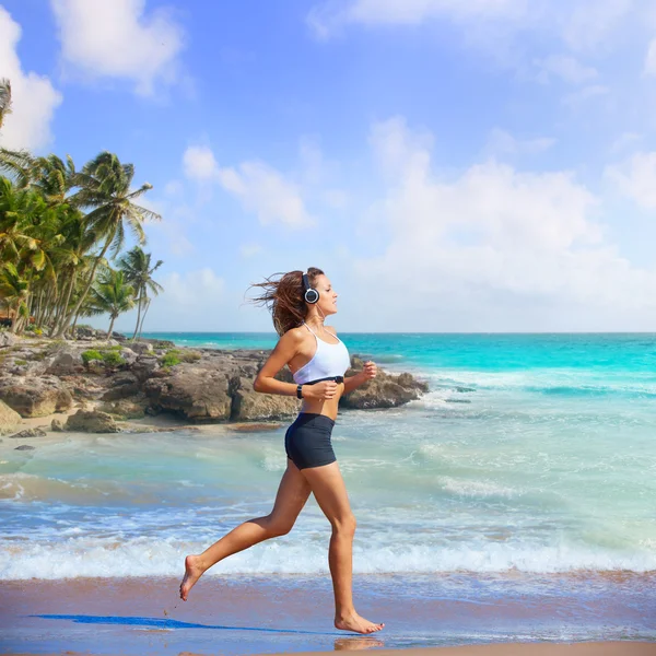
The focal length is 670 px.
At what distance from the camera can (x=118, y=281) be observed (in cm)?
5319

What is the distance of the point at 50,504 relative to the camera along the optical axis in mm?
7051

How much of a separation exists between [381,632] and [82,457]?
7531 mm

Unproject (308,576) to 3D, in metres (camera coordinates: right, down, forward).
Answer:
(-0.14, 1.76, 4.73)

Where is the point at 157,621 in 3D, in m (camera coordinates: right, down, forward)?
(-0.93, 1.61, 3.66)

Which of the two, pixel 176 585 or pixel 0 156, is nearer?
pixel 176 585

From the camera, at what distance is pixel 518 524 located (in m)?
6.59

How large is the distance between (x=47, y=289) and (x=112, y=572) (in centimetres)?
4448

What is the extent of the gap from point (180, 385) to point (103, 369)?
8970mm

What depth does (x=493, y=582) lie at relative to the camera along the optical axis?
15.3ft

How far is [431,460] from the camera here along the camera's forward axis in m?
10.1

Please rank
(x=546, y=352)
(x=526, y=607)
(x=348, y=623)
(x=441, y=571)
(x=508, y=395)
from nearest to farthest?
1. (x=348, y=623)
2. (x=526, y=607)
3. (x=441, y=571)
4. (x=508, y=395)
5. (x=546, y=352)

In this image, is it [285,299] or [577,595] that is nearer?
[285,299]

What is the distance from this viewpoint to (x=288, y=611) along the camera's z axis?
12.9ft

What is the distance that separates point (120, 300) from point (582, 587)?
173ft

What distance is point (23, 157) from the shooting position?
109 feet

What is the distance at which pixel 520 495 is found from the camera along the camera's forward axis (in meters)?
7.97

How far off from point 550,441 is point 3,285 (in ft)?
93.9

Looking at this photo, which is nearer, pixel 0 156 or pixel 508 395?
pixel 508 395

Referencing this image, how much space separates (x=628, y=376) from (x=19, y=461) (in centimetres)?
2785

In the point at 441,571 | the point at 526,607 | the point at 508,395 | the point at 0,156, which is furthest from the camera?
the point at 0,156

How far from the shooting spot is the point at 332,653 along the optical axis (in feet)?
9.21

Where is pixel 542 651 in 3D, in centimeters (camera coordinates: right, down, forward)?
(89, 134, 277)
